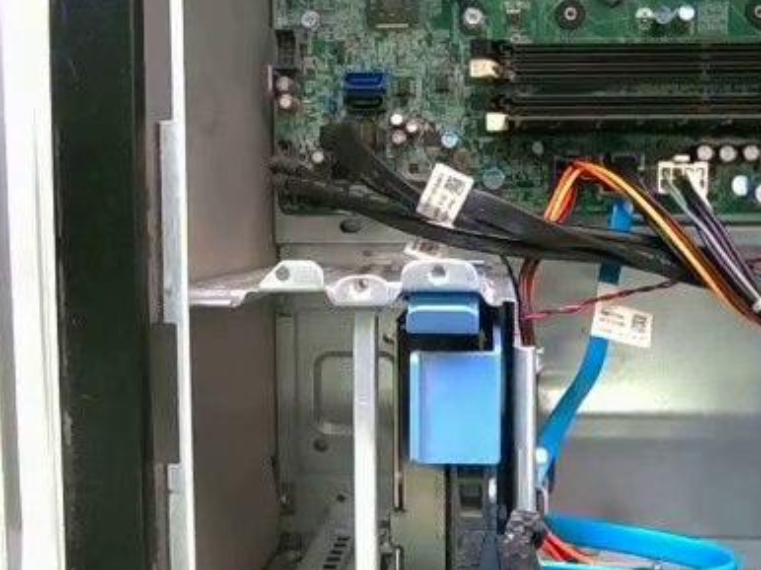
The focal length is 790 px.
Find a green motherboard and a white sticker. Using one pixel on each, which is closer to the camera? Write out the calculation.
Green motherboard: pixel (706, 32), depth ≈ 30.7 cm
White sticker: pixel (446, 190), depth ≈ 24.7 cm
Compare the depths: 24.7 < 30.7
Answer: white sticker
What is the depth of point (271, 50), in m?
0.32
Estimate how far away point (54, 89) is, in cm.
16.4
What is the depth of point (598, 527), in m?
0.23
